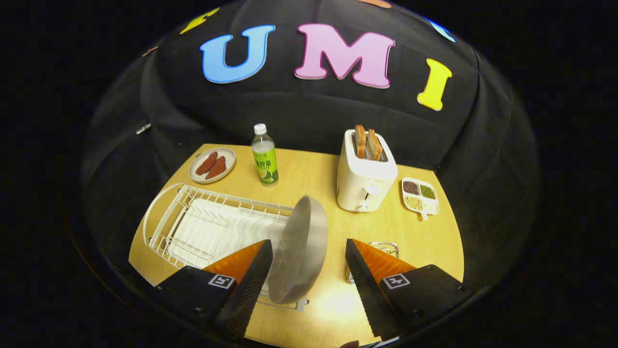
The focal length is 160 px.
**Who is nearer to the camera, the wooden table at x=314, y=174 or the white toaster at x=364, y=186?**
white toaster

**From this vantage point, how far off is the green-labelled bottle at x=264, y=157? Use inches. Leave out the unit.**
14.8

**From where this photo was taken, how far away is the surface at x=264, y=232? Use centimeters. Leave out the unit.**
33.3

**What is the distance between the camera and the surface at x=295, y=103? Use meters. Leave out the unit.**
0.510

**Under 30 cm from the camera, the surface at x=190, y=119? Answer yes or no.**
No

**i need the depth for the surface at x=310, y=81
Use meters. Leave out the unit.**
0.440

